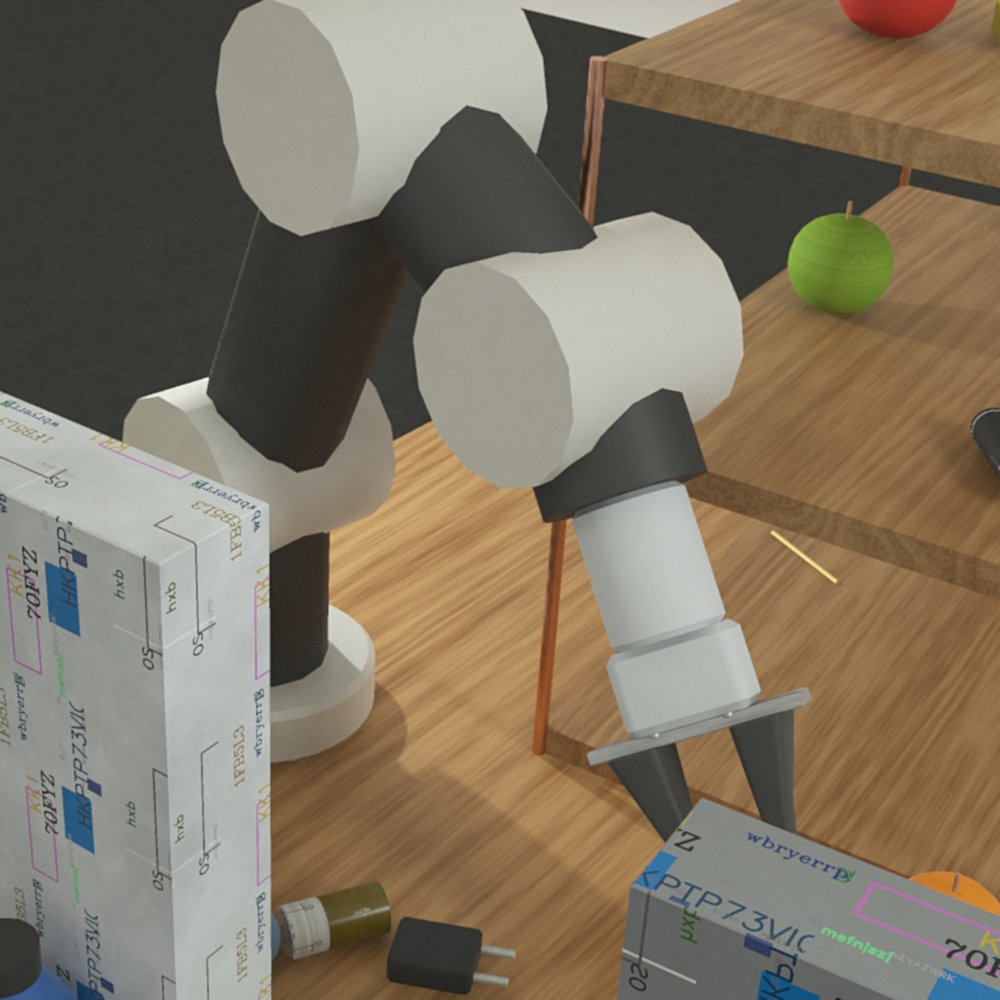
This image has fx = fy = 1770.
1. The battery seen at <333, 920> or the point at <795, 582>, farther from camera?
point at <795, 582>
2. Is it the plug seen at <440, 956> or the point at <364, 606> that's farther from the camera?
point at <364, 606>
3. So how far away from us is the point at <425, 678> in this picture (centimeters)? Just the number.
106.0
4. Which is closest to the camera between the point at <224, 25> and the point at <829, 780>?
point at <829, 780>
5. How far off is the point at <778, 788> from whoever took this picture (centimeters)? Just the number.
75.2
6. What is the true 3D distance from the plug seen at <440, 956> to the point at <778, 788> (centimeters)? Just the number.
19.1
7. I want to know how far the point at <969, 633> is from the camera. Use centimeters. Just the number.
110.7
